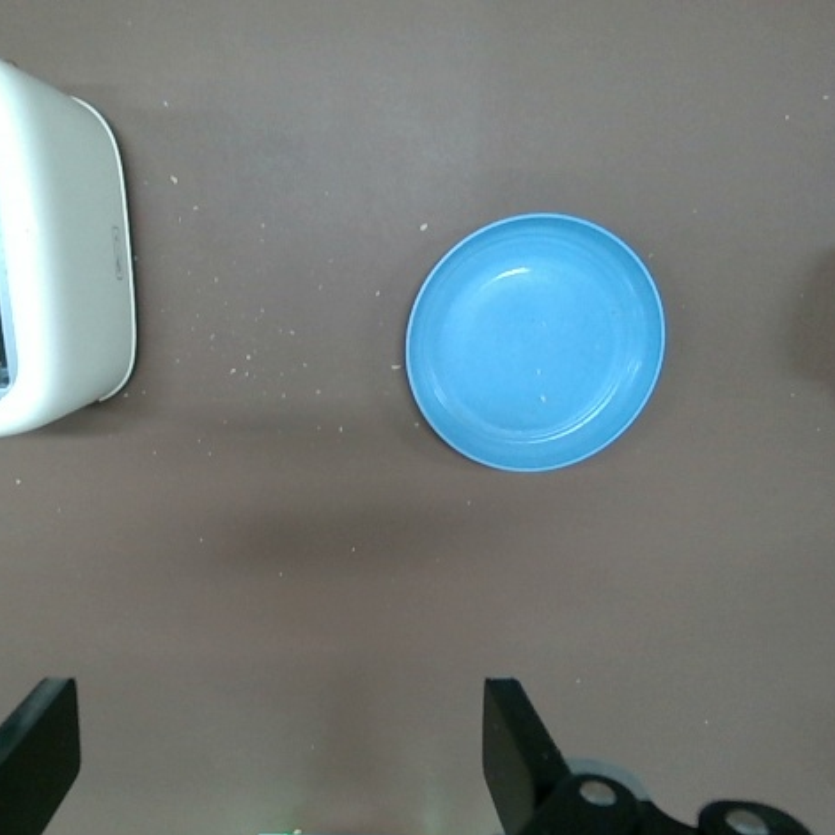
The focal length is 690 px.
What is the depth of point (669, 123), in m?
0.509
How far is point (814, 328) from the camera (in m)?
0.541
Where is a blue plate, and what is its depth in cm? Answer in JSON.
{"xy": [536, 328], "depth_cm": 54.3}
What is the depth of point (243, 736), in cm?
65.1
